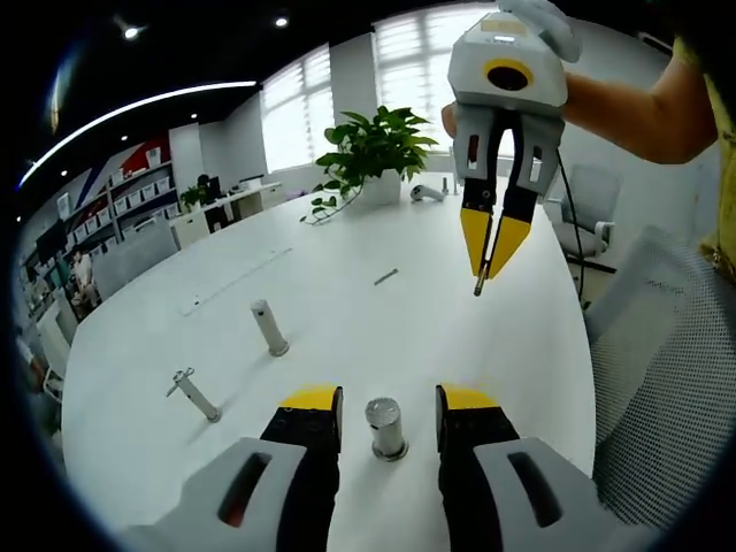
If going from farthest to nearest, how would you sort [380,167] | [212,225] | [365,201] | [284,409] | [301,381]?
[212,225] > [365,201] > [380,167] > [301,381] > [284,409]

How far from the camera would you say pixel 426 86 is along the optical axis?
5.864 feet

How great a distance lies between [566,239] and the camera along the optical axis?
3.591ft

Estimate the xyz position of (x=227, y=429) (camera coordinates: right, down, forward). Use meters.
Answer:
(-0.145, 0.137, 0.155)

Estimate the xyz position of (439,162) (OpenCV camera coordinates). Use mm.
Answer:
(533, -1141, 2124)

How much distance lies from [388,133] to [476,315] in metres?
0.665

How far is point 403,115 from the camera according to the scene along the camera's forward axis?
2.115ft

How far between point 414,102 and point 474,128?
2.457 metres

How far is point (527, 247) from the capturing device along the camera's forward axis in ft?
1.405

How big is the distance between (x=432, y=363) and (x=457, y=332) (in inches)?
2.07

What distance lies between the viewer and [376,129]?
2.294 feet

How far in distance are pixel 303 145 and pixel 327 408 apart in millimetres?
3650

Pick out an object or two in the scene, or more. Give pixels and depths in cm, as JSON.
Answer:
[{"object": "potted plant", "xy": [375, 144], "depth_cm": 60.1}]

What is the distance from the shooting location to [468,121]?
0.448ft

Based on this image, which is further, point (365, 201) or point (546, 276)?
point (365, 201)

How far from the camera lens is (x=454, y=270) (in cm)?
37.4

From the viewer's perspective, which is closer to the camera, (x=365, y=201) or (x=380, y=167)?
(x=380, y=167)

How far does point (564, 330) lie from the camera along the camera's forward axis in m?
0.226
